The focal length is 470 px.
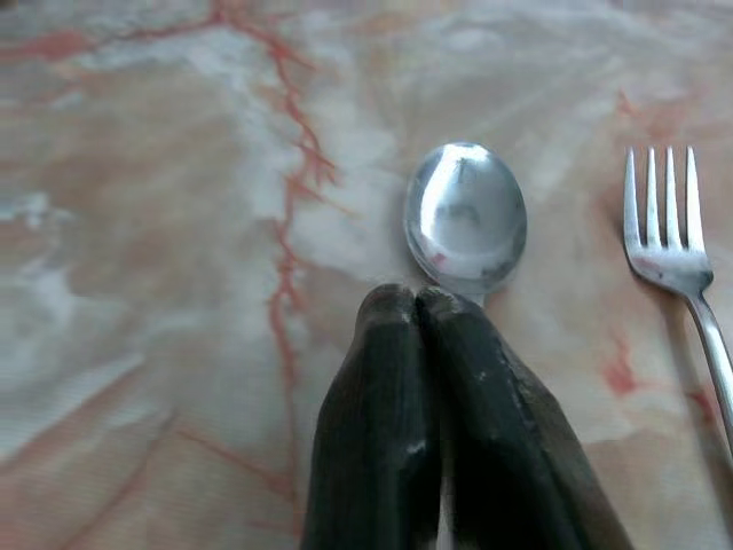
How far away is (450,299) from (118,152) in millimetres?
202

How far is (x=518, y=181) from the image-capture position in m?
0.18

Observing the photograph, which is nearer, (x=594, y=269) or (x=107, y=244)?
(x=594, y=269)

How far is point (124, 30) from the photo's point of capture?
322 millimetres

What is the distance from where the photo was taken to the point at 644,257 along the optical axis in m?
0.15

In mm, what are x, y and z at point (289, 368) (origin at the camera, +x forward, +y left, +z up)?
(137, 22, -31)

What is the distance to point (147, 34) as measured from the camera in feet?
1.02

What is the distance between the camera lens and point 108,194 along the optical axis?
0.663 feet

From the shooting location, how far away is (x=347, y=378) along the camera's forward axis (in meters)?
0.07

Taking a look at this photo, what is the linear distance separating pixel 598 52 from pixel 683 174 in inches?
3.84

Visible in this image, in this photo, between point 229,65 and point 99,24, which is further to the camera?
point 99,24

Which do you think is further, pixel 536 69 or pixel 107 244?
pixel 536 69

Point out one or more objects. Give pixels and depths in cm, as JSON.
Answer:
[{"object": "fork", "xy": [670, 234], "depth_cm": 15.0}, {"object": "spoon", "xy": [466, 220], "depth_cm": 15.3}]

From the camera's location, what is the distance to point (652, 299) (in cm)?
13.7

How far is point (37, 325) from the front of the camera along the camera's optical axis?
15.9 cm

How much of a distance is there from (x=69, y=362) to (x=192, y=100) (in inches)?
6.15

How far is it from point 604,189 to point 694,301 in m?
0.05

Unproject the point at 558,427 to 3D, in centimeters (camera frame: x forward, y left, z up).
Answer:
(6.3, -2.7, -2.2)
